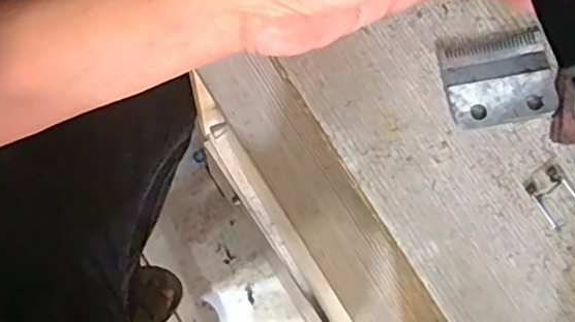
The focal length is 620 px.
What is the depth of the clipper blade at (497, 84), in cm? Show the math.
Edges: (443, 88), (554, 70)
Physical span ≈ 5.0 cm
Span in pixels = √((554 - 443)² + (88 - 70)²) = 112 px
Depth = focal length × physical span / span in pixels = 620 × 5.0 / 112 = 27.7 cm
